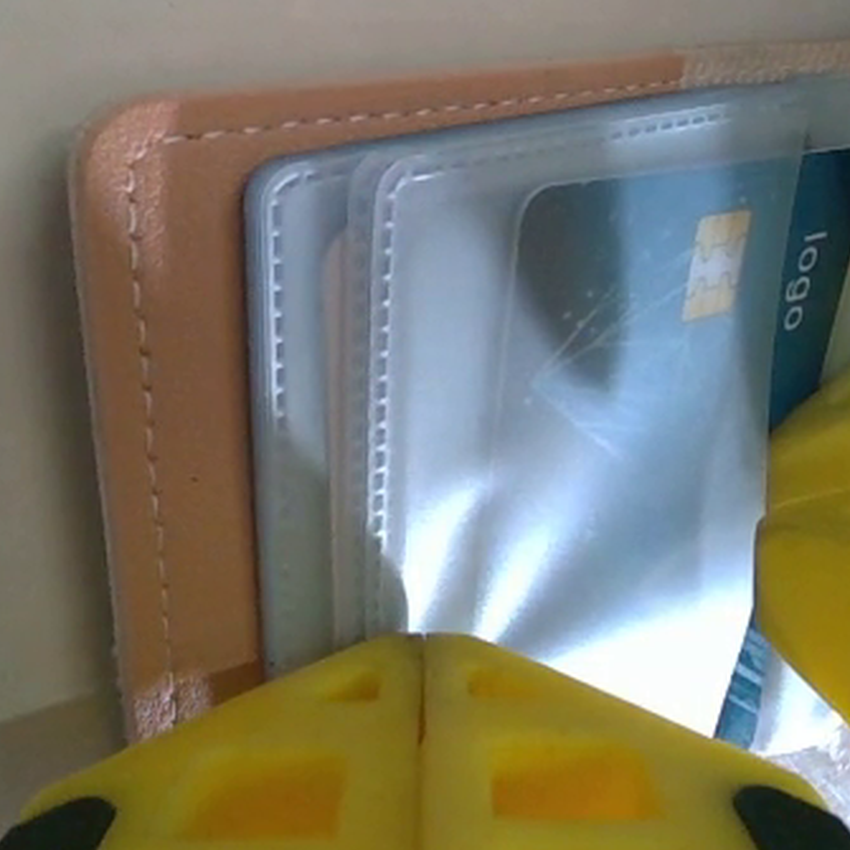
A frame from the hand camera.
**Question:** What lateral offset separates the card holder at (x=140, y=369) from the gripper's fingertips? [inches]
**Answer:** Relative to the jaws, the side-to-side position of the card holder at (x=140, y=369) is 0.9 inches left.

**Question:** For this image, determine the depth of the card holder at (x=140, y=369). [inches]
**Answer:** The camera is separated from the card holder at (x=140, y=369) by 3.0 inches.

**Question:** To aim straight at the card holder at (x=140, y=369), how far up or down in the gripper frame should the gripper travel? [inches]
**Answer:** The vertical component of the card holder at (x=140, y=369)'s offset from the gripper axis, in the wrist image, is 1.4 inches up.

